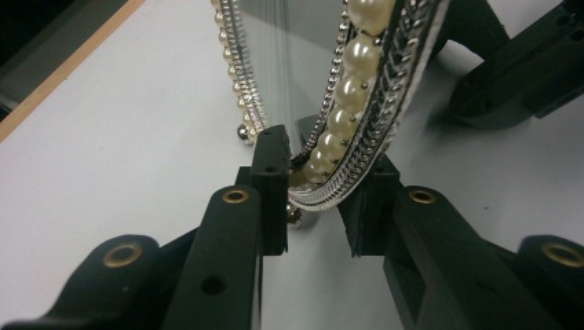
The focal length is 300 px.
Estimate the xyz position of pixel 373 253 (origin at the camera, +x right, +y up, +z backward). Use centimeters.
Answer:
(2.4, -2.6, -8.9)

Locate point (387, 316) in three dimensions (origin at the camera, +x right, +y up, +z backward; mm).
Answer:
(34, -53, -104)

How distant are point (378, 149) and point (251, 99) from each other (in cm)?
9.0

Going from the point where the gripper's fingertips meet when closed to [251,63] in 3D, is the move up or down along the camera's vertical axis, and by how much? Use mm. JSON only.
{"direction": "up", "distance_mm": 42}

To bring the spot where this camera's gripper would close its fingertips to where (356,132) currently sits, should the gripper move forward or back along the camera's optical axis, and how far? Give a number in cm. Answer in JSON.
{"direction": "back", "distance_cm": 3.5}

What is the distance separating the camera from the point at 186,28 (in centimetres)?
26.4

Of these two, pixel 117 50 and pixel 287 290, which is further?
pixel 117 50

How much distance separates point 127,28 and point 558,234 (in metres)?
0.370

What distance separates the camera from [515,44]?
0.100m

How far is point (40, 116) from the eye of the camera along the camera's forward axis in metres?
0.264

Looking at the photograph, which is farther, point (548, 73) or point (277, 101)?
point (277, 101)

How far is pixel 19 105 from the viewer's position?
338 millimetres

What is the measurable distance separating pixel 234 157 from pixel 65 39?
5.605 ft

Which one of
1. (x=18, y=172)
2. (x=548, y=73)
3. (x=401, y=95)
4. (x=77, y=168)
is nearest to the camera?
(x=401, y=95)

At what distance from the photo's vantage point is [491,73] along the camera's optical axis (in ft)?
0.342

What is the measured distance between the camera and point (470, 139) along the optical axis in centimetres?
12.9

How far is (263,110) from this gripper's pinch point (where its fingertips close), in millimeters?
48

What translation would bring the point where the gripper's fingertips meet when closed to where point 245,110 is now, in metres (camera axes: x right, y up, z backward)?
(-0.028, 0.023, -0.042)

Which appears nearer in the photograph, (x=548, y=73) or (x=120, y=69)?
(x=548, y=73)

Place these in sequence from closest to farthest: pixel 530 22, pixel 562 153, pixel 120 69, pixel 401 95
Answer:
pixel 401 95
pixel 562 153
pixel 530 22
pixel 120 69

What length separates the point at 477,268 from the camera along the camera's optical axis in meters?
0.054

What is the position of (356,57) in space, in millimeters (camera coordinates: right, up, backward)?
(14, 23, -63)

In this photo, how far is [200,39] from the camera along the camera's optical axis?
24.6cm

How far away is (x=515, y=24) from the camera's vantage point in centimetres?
15.3

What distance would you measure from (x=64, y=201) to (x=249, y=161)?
0.433ft

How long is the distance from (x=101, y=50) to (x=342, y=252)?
1.030 feet

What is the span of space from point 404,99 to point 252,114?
97mm
